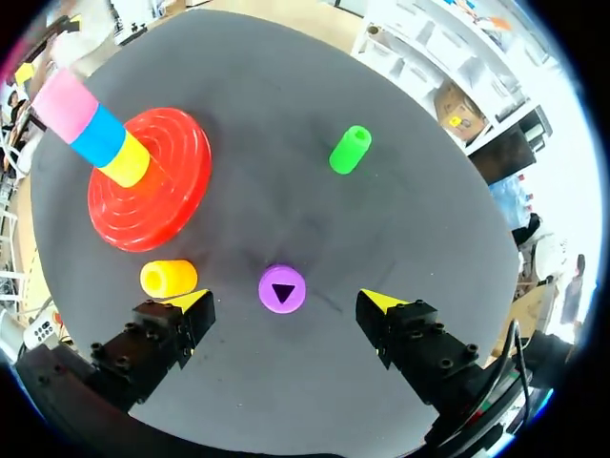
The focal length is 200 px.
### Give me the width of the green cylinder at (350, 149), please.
I'd say 2.7 cm.

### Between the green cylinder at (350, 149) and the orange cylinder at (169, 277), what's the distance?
Around 18.0 cm.

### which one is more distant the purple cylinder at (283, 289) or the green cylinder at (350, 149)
It would be the green cylinder.

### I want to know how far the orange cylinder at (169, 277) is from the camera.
12.1 cm or so.

